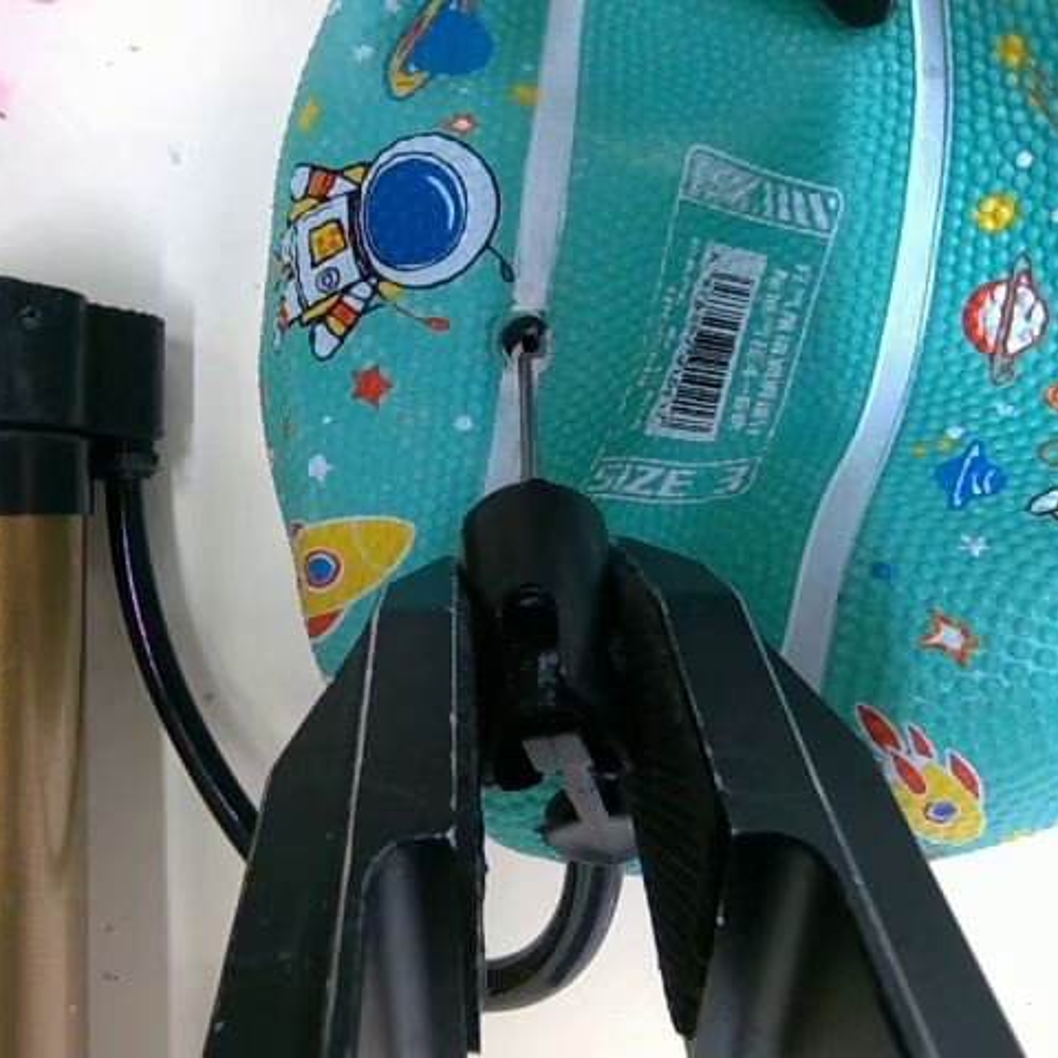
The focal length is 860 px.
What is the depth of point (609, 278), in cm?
11.8
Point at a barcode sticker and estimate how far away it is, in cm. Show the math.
Position in the image: (686, 413)
Endpoints: (679, 436), (735, 248)
Size in pixels = sqrt((735 - 679)^2 + (436 - 248)^2) = 196 px
True size: about 2.8 cm
Depth = focal length * true size / size in pixels = 860 * 2.8 / 196 = 12.3 cm
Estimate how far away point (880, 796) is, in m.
0.063
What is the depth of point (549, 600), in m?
0.084
